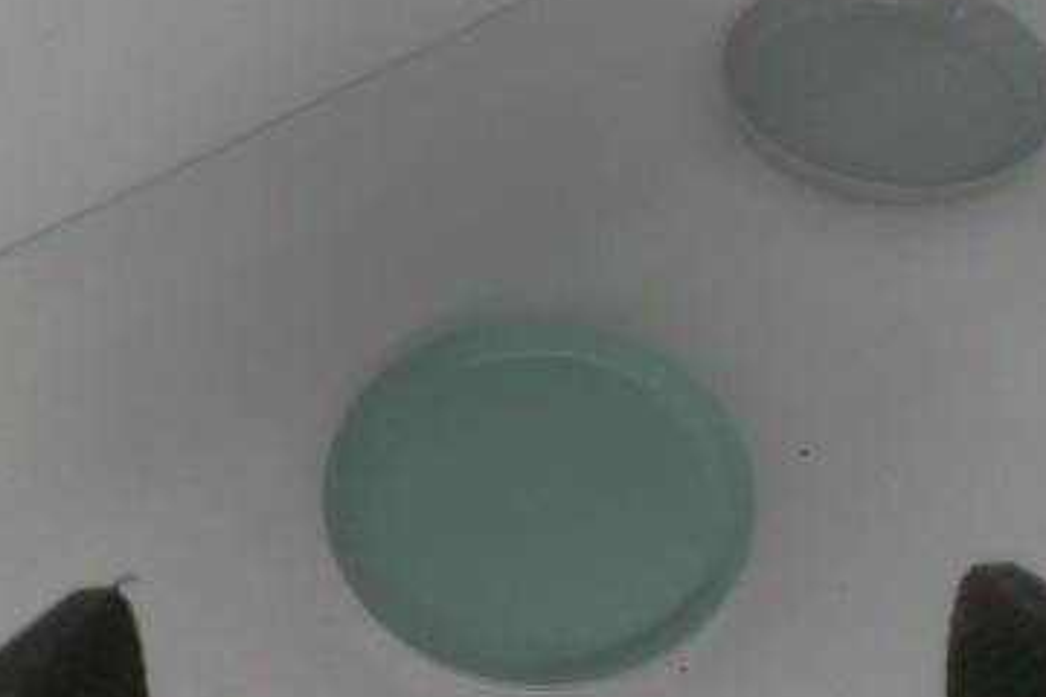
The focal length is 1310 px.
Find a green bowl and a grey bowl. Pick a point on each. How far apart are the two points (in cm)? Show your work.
Green bowl: at (538, 492), depth ≈ 59.3 cm
Grey bowl: at (887, 76), depth ≈ 74.9 cm
Gap in the image plane ≈ 29.7 cm
Depth gap = 74.9 - 59.3 = 15.6 cm
Distance = √(gap in the image plane² + depth gap²) = √(29.7² + 15.6²) = 33.5 cm
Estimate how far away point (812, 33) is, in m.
0.776
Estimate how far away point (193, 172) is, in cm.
72.8
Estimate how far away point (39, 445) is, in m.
0.614
